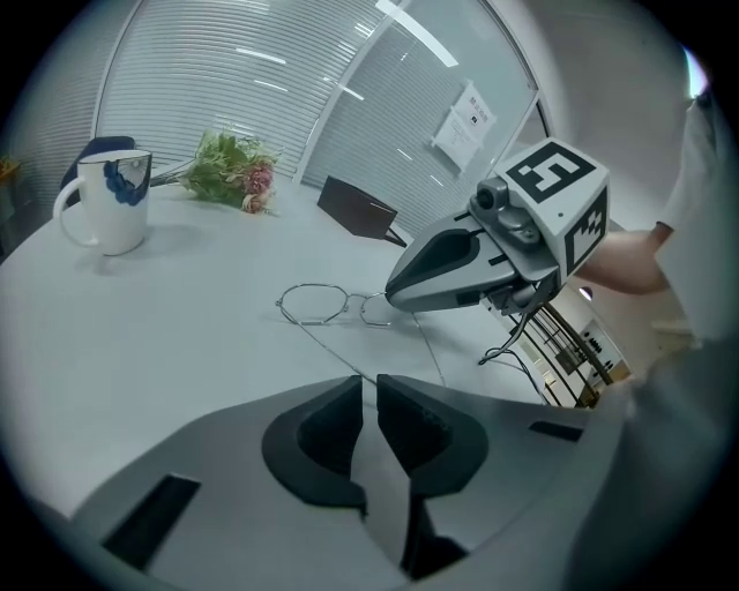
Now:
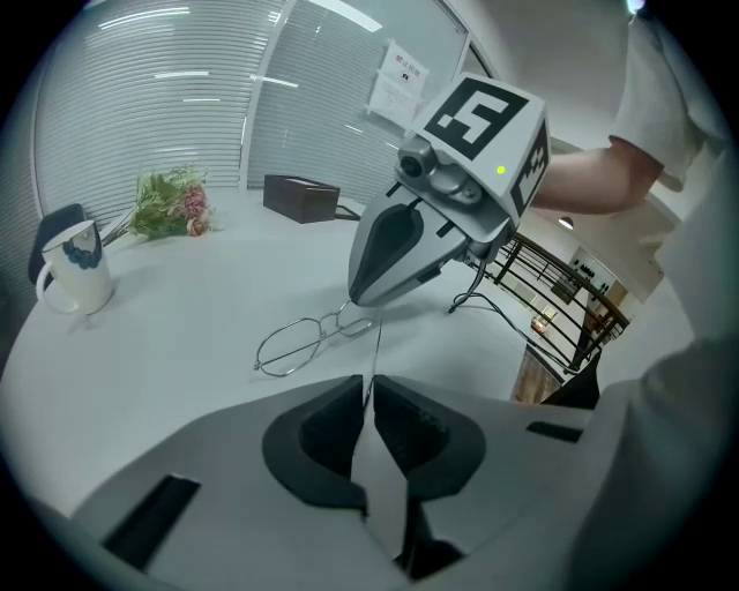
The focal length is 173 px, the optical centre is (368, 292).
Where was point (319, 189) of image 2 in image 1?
[378, 206]
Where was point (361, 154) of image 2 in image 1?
[415, 183]
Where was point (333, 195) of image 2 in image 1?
[389, 216]
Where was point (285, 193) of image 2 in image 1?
[345, 200]
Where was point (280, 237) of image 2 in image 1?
[334, 242]
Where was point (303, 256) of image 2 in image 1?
[357, 270]
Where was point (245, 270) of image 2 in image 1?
[300, 267]
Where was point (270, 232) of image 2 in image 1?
[325, 234]
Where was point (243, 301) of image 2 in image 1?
[298, 302]
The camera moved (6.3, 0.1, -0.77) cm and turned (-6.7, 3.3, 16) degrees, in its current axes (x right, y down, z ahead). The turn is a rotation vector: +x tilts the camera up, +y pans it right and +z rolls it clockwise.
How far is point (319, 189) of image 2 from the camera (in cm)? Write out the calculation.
Same point in image 1: (378, 206)
Lens distortion: too large to triangulate
Depth by eye ≈ 39.2 cm
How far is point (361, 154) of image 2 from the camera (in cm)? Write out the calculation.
Same point in image 1: (415, 183)
Lens distortion: too large to triangulate
Depth by eye ≈ 82.5 cm
